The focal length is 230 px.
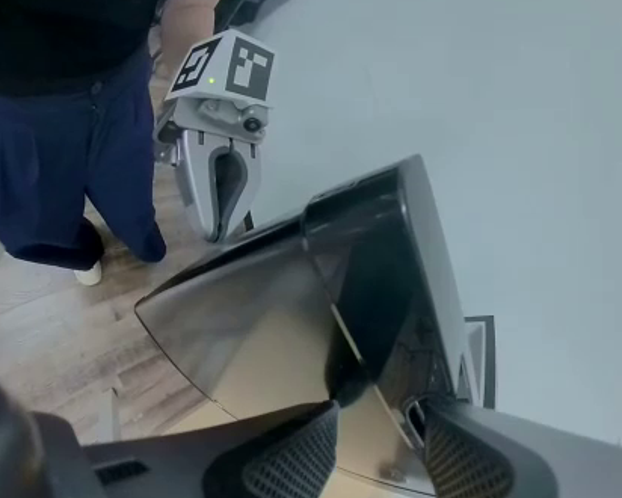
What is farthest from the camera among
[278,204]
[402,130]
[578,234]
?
[278,204]

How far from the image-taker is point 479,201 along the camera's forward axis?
612 millimetres

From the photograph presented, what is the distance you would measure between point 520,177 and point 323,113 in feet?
2.692

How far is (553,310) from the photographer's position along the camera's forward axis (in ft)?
1.503

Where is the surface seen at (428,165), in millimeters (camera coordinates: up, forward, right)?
(307, 715, 387)

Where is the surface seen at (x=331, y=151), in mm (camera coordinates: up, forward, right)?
(419, 974, 74)

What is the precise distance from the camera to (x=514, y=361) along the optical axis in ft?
1.803

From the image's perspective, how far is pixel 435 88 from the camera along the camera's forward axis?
25.93 inches

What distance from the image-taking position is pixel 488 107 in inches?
21.77

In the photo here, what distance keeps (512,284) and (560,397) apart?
547 millimetres

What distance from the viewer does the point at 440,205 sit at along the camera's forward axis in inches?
27.67

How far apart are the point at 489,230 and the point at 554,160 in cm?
31.3

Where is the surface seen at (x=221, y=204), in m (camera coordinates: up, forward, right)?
(0.047, 0.247, -0.095)

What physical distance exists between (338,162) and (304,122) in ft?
0.950

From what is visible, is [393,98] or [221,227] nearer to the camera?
[221,227]

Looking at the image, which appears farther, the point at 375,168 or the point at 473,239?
the point at 375,168

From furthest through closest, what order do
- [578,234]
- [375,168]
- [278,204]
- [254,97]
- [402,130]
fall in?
1. [278,204]
2. [375,168]
3. [402,130]
4. [578,234]
5. [254,97]

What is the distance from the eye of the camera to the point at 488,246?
0.604 meters

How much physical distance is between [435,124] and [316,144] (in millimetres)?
519

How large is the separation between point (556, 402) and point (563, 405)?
0.041m

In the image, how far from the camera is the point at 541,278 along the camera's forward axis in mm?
488

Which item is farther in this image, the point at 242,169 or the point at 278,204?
the point at 278,204

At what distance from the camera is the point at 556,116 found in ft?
1.346
